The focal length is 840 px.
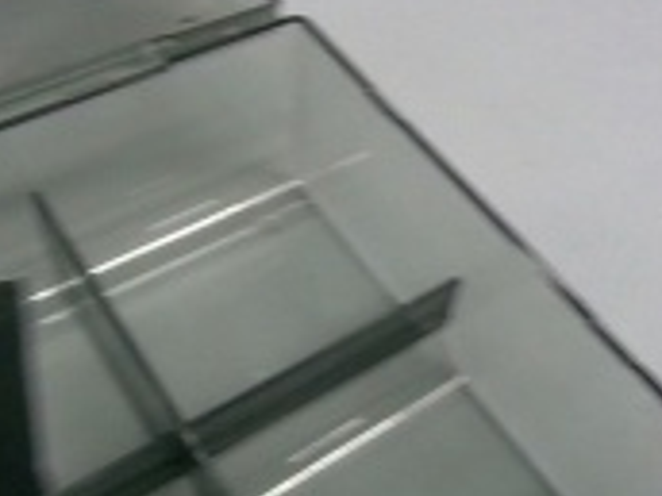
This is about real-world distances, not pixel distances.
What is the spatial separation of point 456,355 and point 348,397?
0.092 ft

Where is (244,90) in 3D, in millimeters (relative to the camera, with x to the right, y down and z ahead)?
(-23, -41, 221)

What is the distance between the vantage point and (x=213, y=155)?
0.207m

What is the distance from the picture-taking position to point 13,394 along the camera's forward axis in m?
0.083

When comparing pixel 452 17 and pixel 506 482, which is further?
pixel 452 17

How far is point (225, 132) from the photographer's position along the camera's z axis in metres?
0.212

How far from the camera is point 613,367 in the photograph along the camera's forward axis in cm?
18.6

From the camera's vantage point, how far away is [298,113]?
8.69 inches

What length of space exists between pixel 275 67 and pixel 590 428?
0.406ft

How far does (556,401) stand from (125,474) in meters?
0.091

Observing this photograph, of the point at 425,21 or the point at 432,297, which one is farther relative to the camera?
the point at 425,21

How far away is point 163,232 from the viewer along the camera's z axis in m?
0.192

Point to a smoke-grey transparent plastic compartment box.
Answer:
[329, 305]

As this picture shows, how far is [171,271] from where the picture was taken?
0.611 feet

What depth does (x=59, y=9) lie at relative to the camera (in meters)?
0.235

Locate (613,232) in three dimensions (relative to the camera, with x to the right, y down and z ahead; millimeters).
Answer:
(71, -4, 210)

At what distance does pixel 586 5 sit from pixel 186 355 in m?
0.174

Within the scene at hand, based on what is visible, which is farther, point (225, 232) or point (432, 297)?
point (225, 232)
